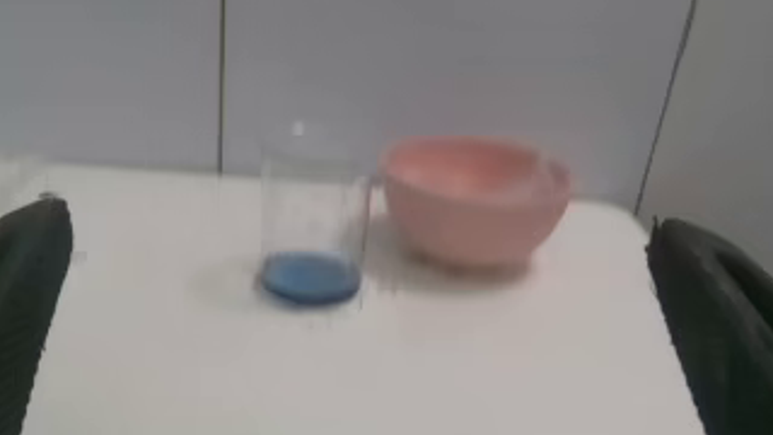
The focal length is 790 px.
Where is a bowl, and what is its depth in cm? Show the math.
Location: (489, 216)
Opposite edges: (387, 203), (566, 203)
Size in pixels = 566 − 387 = 179 px
True size ≈ 12.6 cm
Depth = focal length × true size ÷ size in pixels = 790 × 12.6 ÷ 179 = 55.6 cm
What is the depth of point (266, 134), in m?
0.743
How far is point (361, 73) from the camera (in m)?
0.711
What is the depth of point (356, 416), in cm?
43.6
